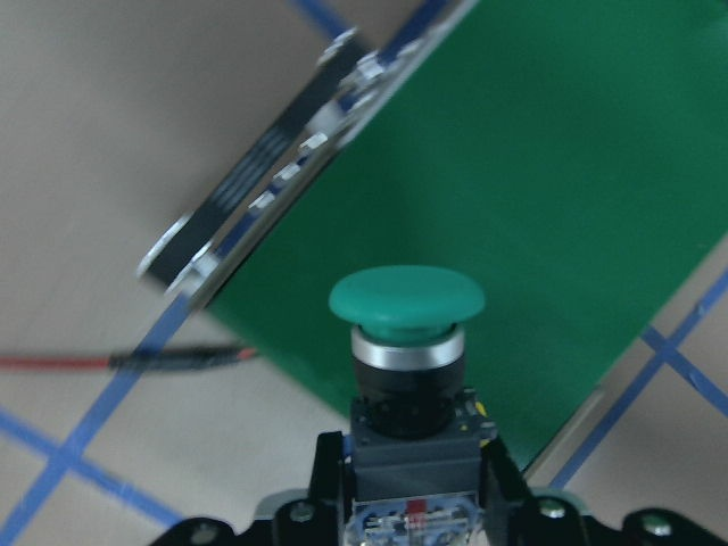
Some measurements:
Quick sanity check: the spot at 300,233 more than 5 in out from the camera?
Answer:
Yep.
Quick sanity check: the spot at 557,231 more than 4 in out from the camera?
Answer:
Yep.
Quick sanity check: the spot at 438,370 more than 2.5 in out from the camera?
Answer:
Yep.
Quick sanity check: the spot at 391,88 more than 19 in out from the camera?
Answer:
Nope.
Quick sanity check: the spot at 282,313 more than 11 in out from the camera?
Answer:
Nope.
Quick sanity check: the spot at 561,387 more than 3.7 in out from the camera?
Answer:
Yep.
